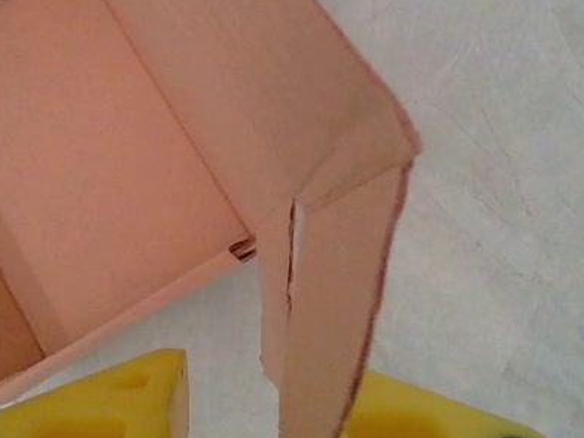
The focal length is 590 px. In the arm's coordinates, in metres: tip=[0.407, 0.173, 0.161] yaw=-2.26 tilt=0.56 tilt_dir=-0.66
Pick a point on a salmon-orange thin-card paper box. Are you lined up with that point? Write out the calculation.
Salmon-orange thin-card paper box: pixel (103, 97)
Spot straight below the gripper: (240, 281)
Gap right in the picture ≈ -0.056 m
Gap up in the picture ≈ 0.078 m
Picture right, in the arm's axes = (cos(yaw), sin(yaw)) = (cos(-2.26), sin(-2.26)) = (-0.636, -0.772)
Picture up, in the arm's axes = (-sin(yaw), cos(yaw)) = (0.772, -0.636)
Move = gap right × picture right + gap up × picture up = -0.056 × (-0.636, -0.772) + 0.078 × (0.772, -0.636) = (0.096, -0.006) m
Goal = tip + move = (0.407, 0.173) + (0.096, -0.006) = (0.503, 0.167) m
Distance to move = √(0.096² + (-0.006)²) = 0.096 m
Lined up (within 0.02 m)? 0.096 ≥ 0.02, so no
